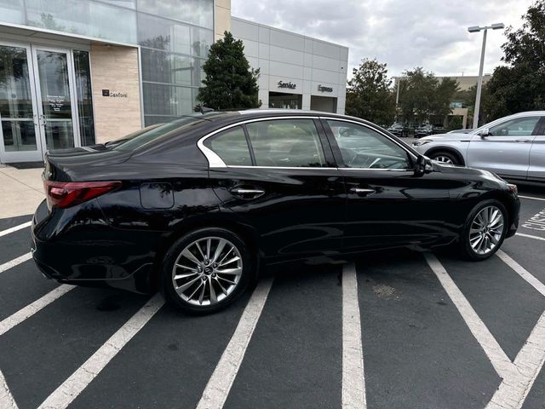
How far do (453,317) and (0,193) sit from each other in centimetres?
737

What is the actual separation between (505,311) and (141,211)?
3.08 meters

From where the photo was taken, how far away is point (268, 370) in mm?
2629

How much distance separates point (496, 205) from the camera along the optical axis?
459 centimetres

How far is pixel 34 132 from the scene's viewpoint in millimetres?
10539

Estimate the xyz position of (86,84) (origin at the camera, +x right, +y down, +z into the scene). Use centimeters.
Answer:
(-528, -339, 1162)

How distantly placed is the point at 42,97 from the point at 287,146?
953 cm

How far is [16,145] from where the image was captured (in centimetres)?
1033

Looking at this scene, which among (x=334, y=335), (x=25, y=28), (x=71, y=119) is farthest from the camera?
(x=71, y=119)

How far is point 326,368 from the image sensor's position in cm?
265

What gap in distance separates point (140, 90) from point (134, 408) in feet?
39.4

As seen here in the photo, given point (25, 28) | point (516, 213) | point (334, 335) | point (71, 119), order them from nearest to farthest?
point (334, 335) < point (516, 213) < point (25, 28) < point (71, 119)

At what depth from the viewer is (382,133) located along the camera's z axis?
158 inches

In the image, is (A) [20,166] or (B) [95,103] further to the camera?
(B) [95,103]

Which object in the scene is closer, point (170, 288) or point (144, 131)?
point (170, 288)

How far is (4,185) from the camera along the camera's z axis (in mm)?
7809

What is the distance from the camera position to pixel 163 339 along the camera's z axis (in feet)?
9.65

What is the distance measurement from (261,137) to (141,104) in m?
10.6

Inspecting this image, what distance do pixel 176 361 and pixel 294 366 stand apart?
77 centimetres

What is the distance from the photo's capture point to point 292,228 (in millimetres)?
3453

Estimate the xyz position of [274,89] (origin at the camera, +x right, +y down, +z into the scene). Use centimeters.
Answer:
(15, -800, 2862)

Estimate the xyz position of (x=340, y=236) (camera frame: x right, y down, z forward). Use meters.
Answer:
(0.61, 0.29, 3.70)
